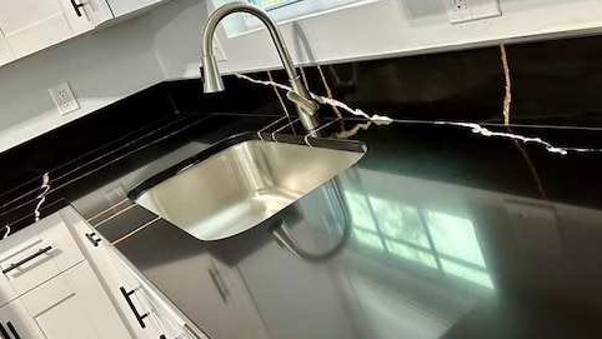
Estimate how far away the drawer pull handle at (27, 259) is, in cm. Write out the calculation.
Endpoints: (2, 272), (52, 246)
True size ≈ 17.1 cm
Size in pixels = √((52 - 2)² + (272 - 246)²) = 56 px
Focal length ≈ 580 px
Distance from the camera = focal length · true size / size in pixels = 580 · 17.1 / 56 = 177.1 cm
